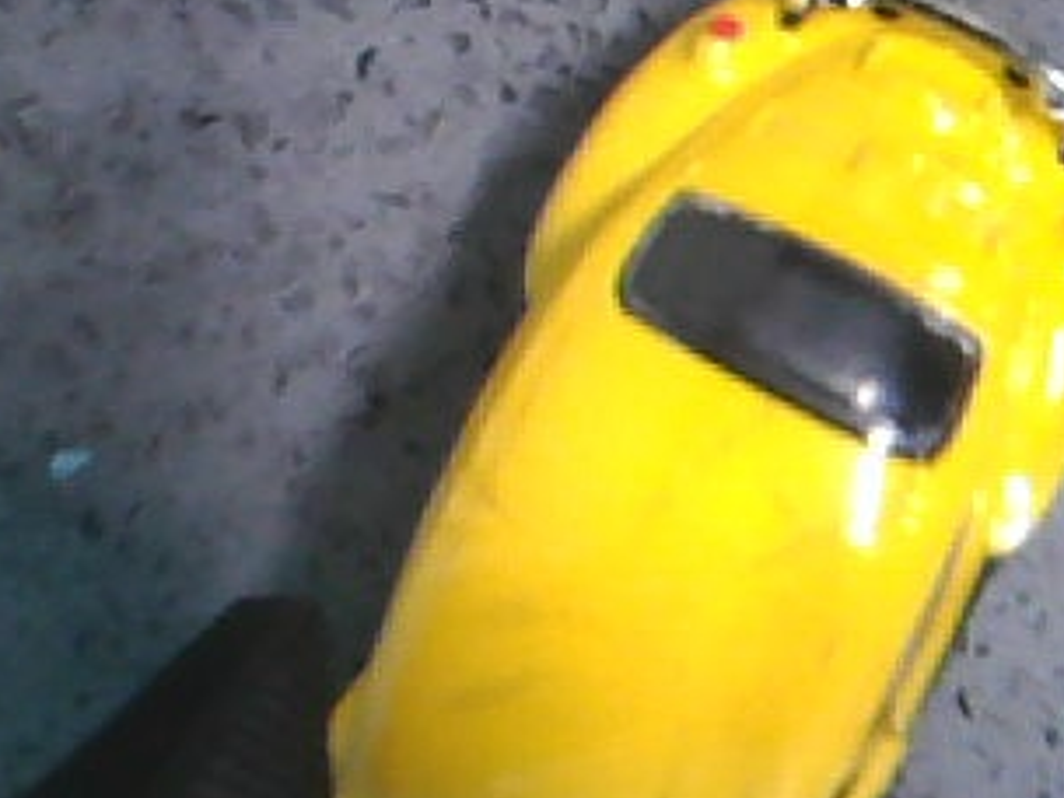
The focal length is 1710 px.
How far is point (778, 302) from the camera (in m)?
0.12
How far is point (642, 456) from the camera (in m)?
0.12
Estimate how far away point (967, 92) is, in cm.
12.8
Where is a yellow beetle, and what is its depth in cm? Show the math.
Location: (803, 372)
Edge pixels: (457, 447), (930, 683)
Span in the image = √((930 - 457)² + (683 - 447)²) = 529 px
Real span ≈ 3.9 cm
Depth = focal length · real span / span in the image = 1710 · 3.9 / 529 = 12.6 cm
